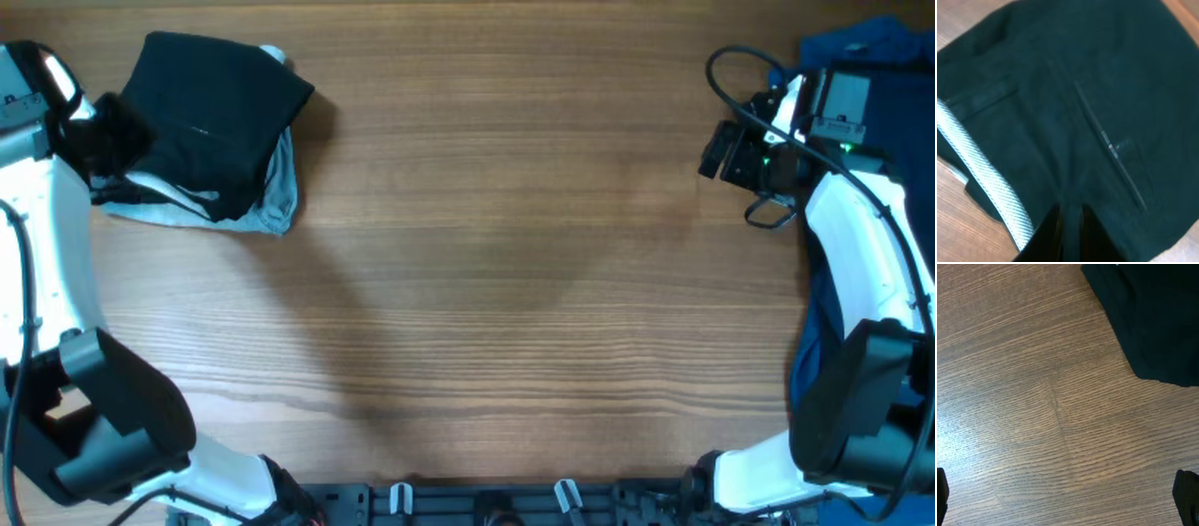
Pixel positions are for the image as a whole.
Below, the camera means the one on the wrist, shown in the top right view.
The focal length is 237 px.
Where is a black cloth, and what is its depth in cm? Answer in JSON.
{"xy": [1117, 109], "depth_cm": 28.9}
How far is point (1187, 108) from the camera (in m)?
0.334
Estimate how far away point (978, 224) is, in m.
0.249
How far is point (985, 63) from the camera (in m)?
0.244
